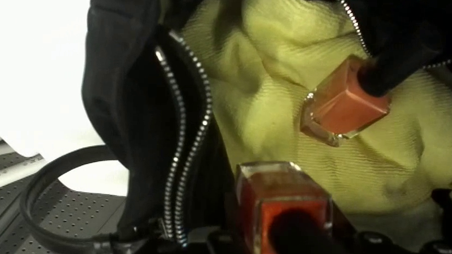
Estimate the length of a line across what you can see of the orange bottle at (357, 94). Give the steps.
True size ≈ 8.1 cm
Opposite edges: (313, 136), (431, 25)
Apparent size = √((431 - 313)² + (136 - 25)²) = 162 px
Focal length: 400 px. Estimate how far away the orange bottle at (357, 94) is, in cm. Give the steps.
Distance = focal length × true size / apparent size = 400 × 8.1 / 162 = 20.0 cm
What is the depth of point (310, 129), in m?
0.230
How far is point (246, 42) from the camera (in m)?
0.231
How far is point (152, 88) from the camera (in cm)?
13.5
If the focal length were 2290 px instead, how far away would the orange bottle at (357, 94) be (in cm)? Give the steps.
Distance = focal length × true size / apparent size = 2290 × 8.1 / 162 = 114.5 cm
